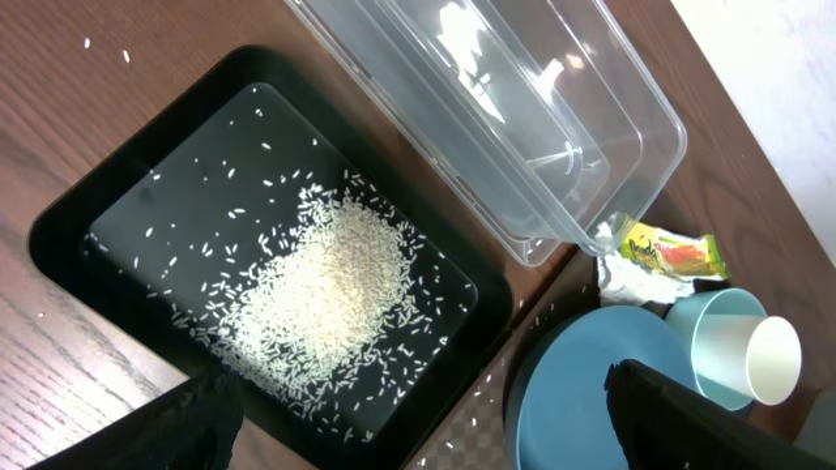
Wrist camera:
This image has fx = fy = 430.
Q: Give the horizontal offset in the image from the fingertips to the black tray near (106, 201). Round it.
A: left 20 cm
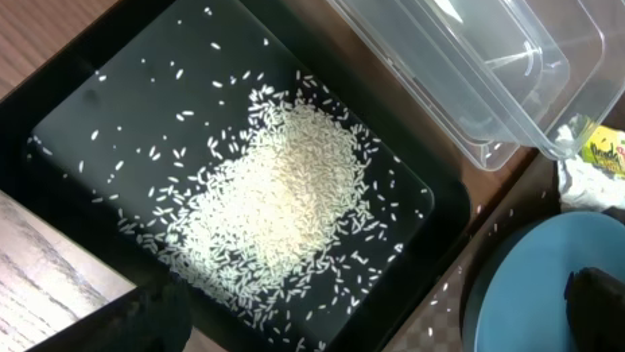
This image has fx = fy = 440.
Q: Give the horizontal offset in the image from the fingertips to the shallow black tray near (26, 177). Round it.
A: left 21 cm
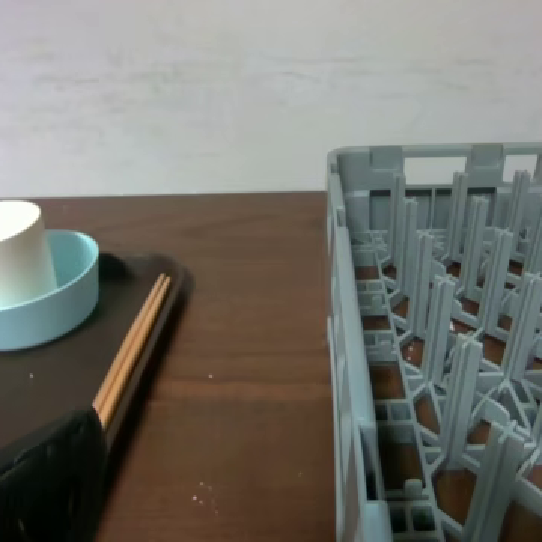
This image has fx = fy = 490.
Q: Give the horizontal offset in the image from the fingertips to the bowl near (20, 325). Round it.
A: left 23 cm
